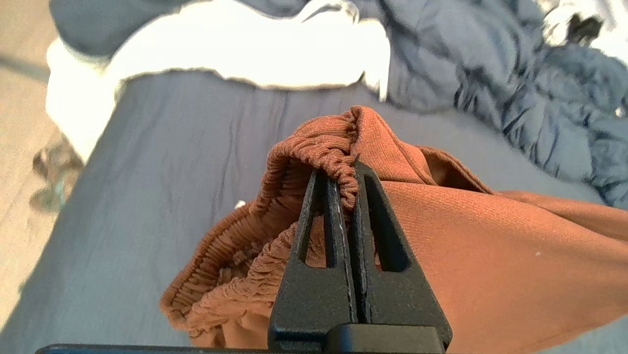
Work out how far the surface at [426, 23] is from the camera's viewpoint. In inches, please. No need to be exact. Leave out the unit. 26
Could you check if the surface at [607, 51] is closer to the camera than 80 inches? yep
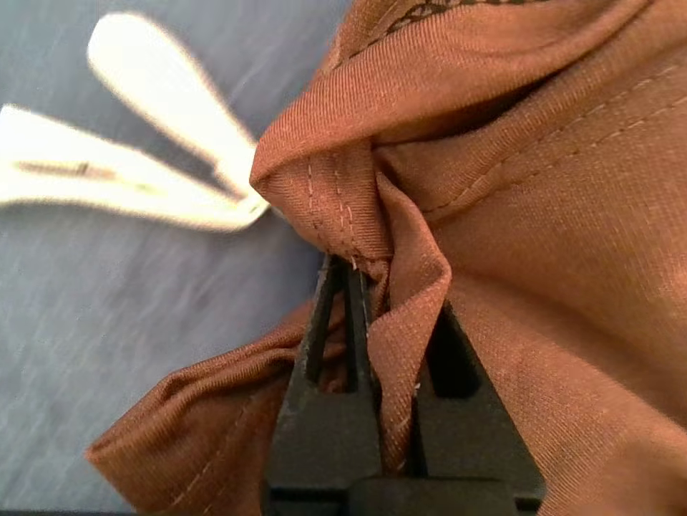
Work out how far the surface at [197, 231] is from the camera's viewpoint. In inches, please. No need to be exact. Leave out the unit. 5
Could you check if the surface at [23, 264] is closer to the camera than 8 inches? yep
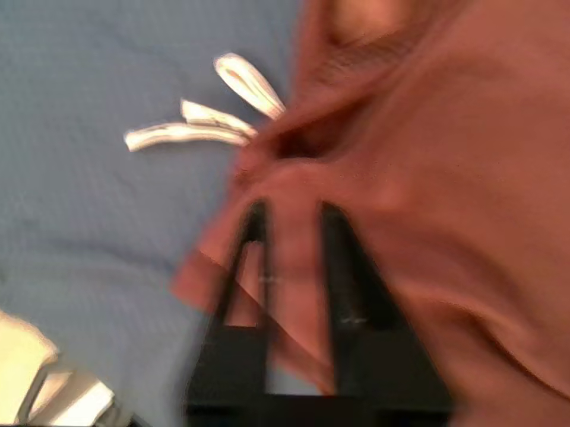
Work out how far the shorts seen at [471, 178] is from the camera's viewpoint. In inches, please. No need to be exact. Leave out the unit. 6
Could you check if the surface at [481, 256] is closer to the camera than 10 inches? yep
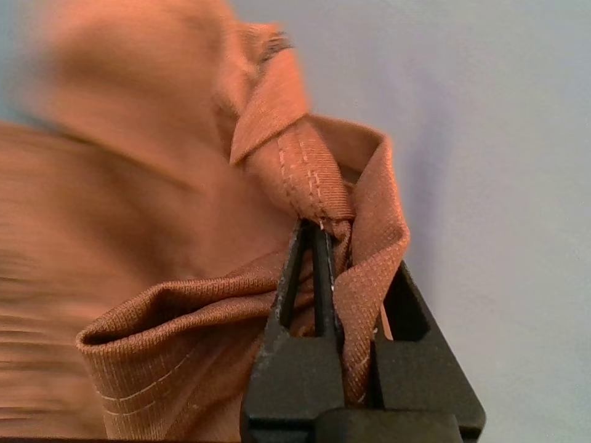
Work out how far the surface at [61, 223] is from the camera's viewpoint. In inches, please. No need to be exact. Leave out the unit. 8
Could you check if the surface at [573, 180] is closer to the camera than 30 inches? yep
